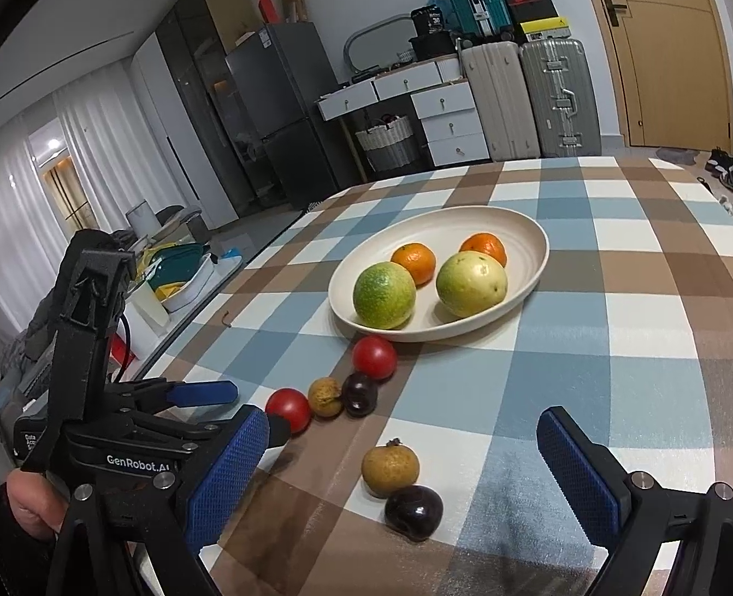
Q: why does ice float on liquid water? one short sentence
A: Ice is less dense than liquid water because its molecules spread out as it freezes.
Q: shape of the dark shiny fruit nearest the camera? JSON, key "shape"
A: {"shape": "round"}
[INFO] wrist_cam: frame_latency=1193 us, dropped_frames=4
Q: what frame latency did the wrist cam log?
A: 1193 us
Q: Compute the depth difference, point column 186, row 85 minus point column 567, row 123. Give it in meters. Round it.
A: 1.1
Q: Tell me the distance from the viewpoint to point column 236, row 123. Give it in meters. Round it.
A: 2.7
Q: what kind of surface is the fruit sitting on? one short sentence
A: It's on a table with a blue, brown and white checked cover.
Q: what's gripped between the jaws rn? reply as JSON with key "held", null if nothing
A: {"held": null}
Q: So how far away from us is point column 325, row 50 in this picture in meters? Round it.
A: 2.3
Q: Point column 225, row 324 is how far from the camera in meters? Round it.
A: 0.4
